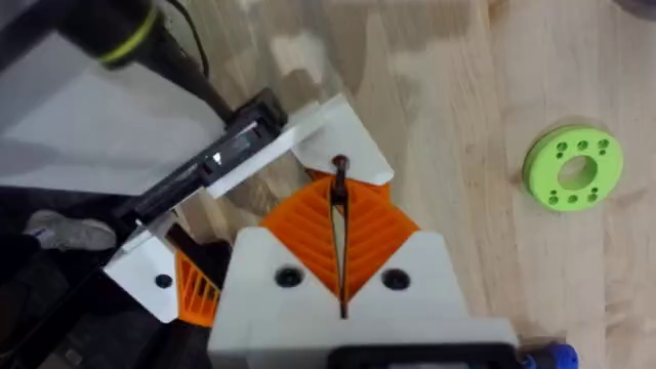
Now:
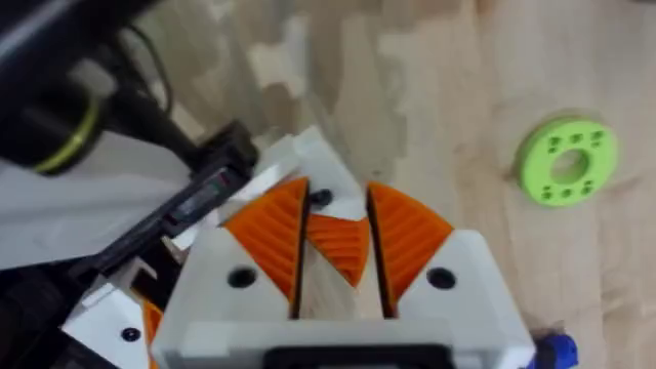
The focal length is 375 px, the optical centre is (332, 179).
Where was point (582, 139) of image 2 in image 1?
[589, 147]
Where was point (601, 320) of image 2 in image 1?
[604, 332]
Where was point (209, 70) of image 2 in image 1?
[236, 59]
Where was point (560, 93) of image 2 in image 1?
[568, 100]
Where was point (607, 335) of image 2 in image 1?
[609, 350]
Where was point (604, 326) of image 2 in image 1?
[606, 340]
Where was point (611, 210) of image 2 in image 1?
[616, 220]
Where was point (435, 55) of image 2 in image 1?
[449, 57]
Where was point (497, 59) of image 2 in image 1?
[509, 64]
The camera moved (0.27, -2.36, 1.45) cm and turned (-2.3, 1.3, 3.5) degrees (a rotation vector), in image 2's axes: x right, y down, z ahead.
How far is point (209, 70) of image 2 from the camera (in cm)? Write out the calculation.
Match in image 1: (236, 59)
Lens distortion: small
With the camera's turn undone = (236, 59) rotated by (2.3, -1.3, -3.5) degrees = (218, 48)
Disparity in y = 48 - 70 = -22 px
Pixels from centre = 48 - 179 = -131 px
Depth = (focal length * move down - pixels from centre * move ahead) / disparity = (375 * (-2.36) - (-131) * 1.45) / (-22) = (-885 - (-189.95)) / (-22) = -695.05 / (-22) = 31.6 cm
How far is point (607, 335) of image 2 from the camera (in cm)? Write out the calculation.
Match in image 1: (609, 350)
Lens distortion: small
With the camera's turn undone = (609, 350) rotated by (2.3, -1.3, -3.5) degrees = (601, 313)
Disparity in y = 313 - 335 = -22 px
Pixels from centre = 313 - 179 = 134 px
Depth = (focal length * move down - pixels from centre * move ahead) / disparity = (375 * (-2.36) - 134 * 1.45) / (-22) = (-885 - 194.3) / (-22) = -1079.3 / (-22) = 49.1 cm
